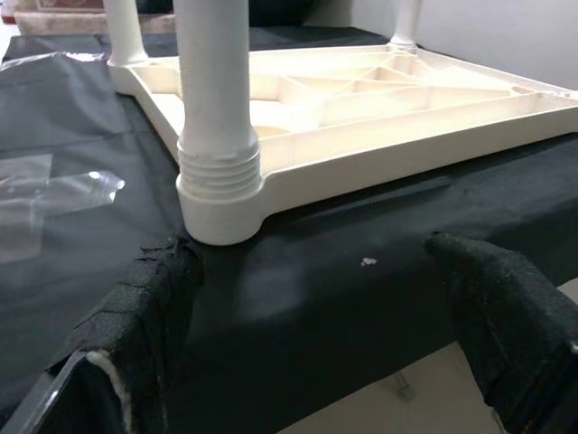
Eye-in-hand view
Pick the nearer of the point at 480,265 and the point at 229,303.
The point at 480,265

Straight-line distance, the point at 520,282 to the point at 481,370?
About 2.2 centimeters

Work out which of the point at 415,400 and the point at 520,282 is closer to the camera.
The point at 520,282

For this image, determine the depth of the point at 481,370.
About 7.9 centimeters

